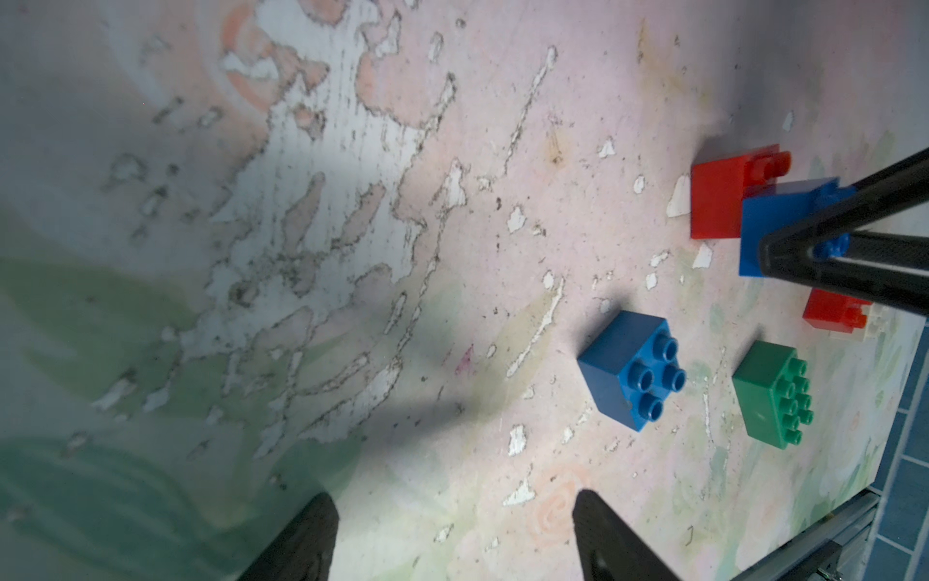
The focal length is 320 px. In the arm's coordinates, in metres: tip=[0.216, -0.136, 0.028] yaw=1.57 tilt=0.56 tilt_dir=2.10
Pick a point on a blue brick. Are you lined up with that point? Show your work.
Blue brick: at (630, 370)
Going straight down, the gripper lands at: (431, 463)
Error right in the picture ≈ 0.072 m
Error up in the picture ≈ 0.024 m
Picture right, in the arm's axes = (cos(yaw), sin(yaw)) = (cos(1.57), sin(1.57)) = (0.001, 1.000)
Picture up, in the arm's axes = (-sin(yaw), cos(yaw)) = (-1.000, 0.001)
Move = error right × picture right + error up × picture up = 0.072 × (0.001, 1.000) + 0.024 × (-1.000, 0.001) = (-0.024, 0.072) m
Target = tip + move = (0.216, -0.136) + (-0.024, 0.072) = (0.192, -0.064) m
Distance to move = √((-0.024)² + 0.072²) = 0.076 m
Lined up (within 0.02 m)? 0.076 ≥ 0.02, so no
